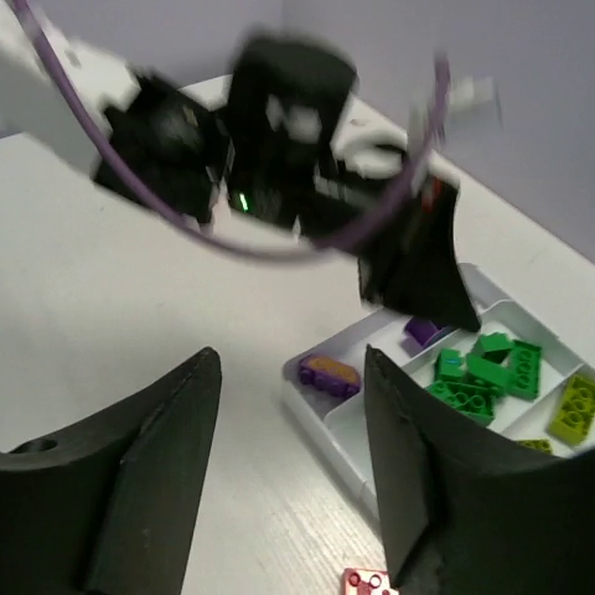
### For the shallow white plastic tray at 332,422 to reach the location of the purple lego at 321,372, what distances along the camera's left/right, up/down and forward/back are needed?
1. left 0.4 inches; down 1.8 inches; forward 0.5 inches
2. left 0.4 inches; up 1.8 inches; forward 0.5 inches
2

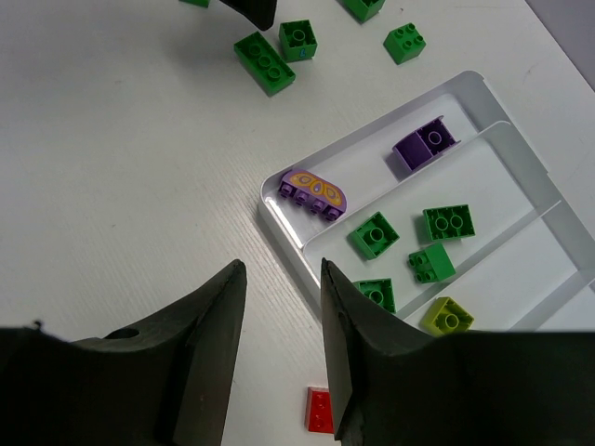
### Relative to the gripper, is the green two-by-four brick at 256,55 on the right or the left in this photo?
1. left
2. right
1

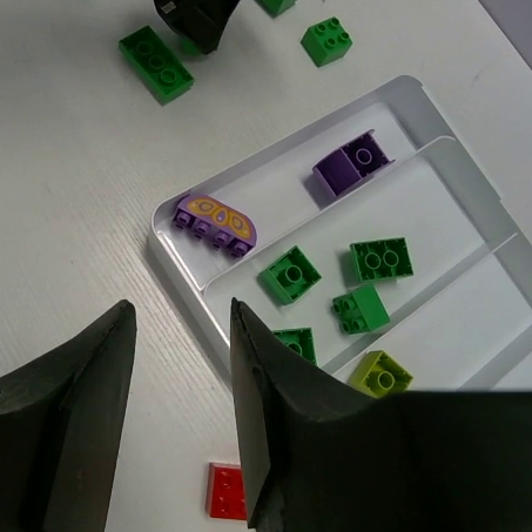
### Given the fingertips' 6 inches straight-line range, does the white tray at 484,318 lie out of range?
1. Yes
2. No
1

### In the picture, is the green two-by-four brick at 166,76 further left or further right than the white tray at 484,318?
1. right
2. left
2

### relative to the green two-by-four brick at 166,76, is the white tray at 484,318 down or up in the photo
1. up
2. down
2

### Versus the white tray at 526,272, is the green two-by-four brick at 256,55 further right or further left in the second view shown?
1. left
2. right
1

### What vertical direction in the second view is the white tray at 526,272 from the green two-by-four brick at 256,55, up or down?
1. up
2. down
2

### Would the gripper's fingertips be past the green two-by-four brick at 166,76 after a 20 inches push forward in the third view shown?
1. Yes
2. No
1

